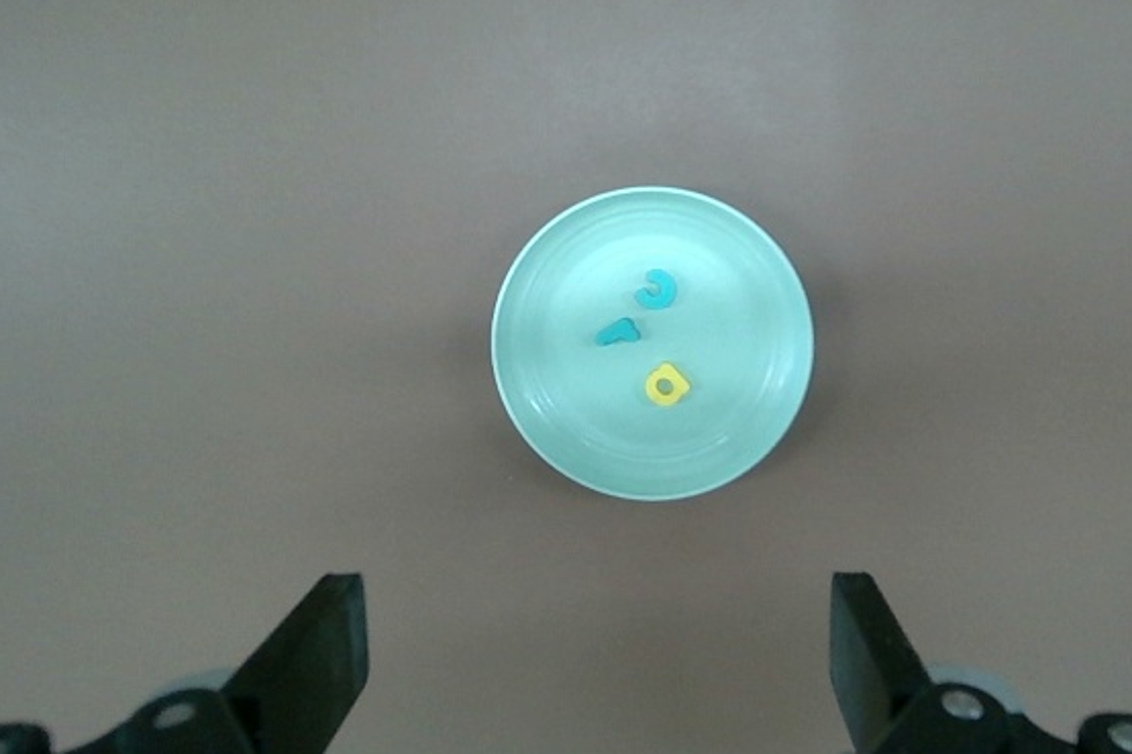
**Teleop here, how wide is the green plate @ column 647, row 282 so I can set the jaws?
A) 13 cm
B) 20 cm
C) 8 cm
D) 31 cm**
B) 20 cm

